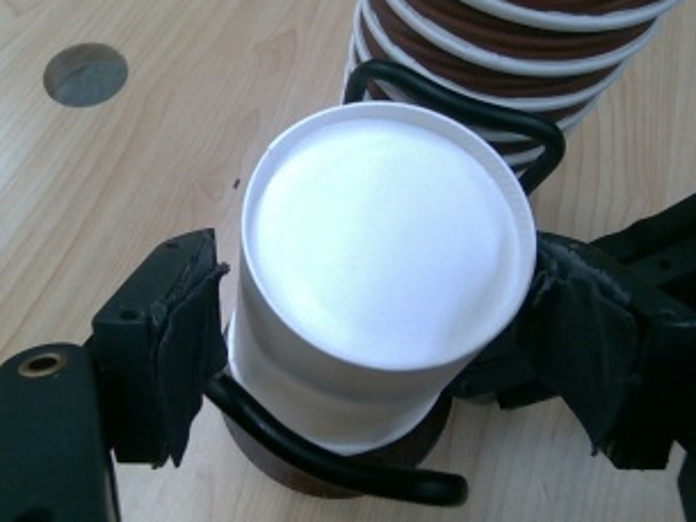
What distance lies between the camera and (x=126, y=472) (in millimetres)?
209

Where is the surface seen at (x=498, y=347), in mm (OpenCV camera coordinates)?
(52, 30, 176)

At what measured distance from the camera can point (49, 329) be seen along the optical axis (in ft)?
0.752

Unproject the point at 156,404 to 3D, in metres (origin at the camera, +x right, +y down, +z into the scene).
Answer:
(-0.028, 0.021, 0.072)

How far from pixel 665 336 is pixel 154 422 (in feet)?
0.242

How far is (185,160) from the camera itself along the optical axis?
0.889 feet

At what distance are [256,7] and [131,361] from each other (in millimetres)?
311

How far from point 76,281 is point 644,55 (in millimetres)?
374

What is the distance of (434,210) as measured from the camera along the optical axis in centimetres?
9.2

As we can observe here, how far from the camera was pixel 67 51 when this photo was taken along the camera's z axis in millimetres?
293

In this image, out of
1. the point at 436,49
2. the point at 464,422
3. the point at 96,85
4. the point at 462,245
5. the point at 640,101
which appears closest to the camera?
the point at 462,245

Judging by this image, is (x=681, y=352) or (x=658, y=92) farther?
(x=658, y=92)

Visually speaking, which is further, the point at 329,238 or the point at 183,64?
the point at 183,64

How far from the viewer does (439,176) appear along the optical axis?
0.095 m

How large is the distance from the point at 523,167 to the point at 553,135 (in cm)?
2.2

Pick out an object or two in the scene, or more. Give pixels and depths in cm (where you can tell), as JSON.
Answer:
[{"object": "black wire holder", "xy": [338, 463]}, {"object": "top white cup", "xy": [384, 267], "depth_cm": 8.7}]

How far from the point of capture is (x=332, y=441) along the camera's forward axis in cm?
13.2

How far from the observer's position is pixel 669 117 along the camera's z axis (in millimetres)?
316
